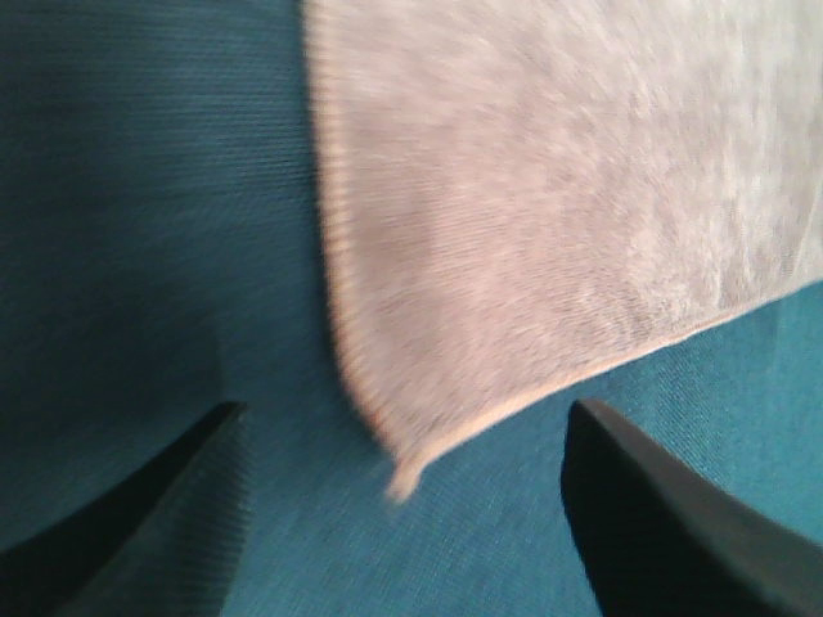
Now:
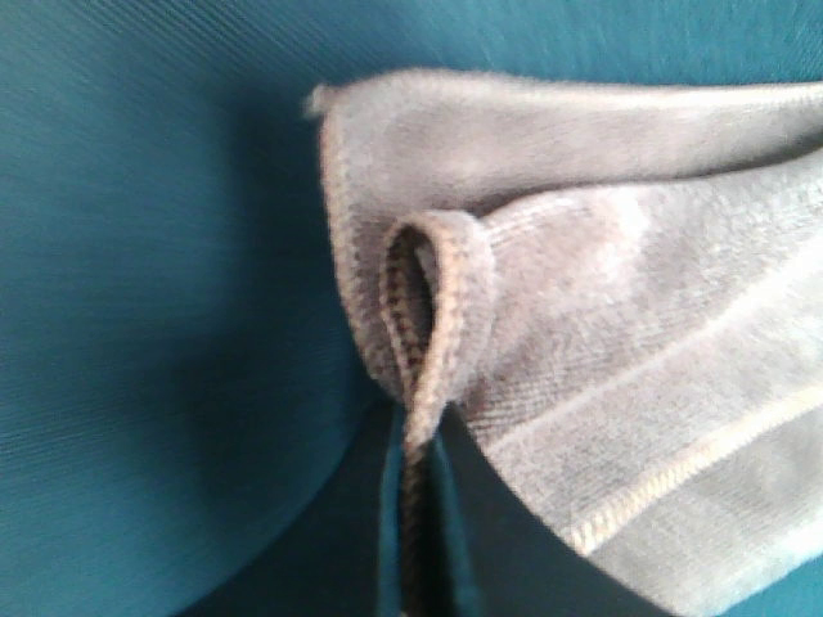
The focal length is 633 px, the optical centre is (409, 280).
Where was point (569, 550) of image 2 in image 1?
on the gripper
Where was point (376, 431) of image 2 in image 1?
on the gripper
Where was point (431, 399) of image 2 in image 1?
moved
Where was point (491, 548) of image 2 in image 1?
on the gripper
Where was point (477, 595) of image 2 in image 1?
on the gripper
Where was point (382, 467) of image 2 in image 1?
on the gripper
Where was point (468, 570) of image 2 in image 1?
on the gripper
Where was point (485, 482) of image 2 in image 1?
on the gripper
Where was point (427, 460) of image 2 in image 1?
on the gripper
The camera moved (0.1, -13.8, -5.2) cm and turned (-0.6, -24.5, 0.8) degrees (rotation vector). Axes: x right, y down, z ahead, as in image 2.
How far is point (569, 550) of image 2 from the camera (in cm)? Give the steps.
Match in image 1: it moves with the camera, so can't triangulate
Estimated depth ≈ 7.2 cm
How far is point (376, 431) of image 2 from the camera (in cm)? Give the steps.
Match in image 1: it moves with the camera, so can't triangulate
Estimated depth ≈ 10.2 cm
